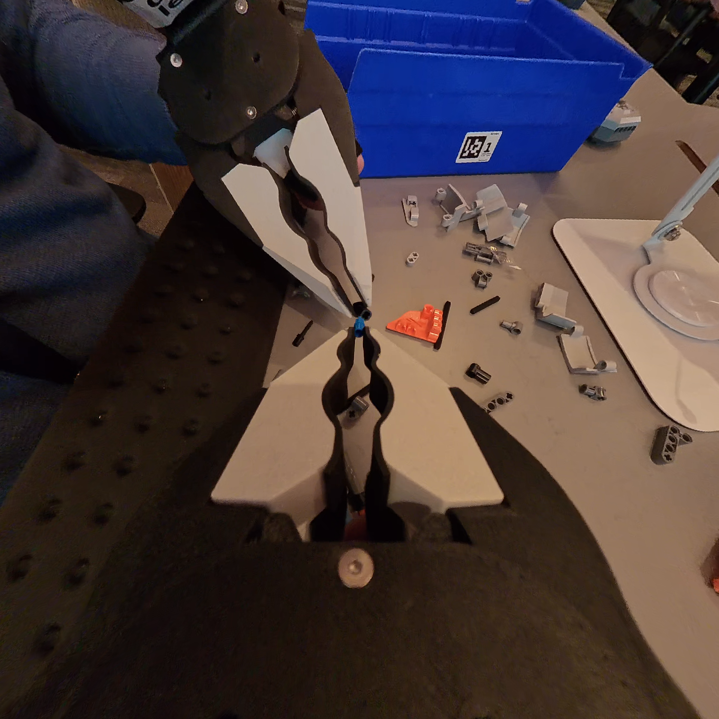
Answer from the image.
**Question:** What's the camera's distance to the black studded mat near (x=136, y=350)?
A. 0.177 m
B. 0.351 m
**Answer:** A. 0.177 m

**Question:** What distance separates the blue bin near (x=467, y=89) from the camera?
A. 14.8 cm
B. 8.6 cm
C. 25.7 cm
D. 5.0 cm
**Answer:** C. 25.7 cm

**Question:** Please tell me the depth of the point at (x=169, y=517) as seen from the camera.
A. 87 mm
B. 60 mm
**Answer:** B. 60 mm

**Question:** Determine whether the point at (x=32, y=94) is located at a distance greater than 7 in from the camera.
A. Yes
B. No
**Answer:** A. Yes

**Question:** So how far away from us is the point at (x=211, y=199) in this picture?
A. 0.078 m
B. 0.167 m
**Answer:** B. 0.167 m

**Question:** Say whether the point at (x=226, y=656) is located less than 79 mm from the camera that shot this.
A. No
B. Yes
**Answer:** B. Yes

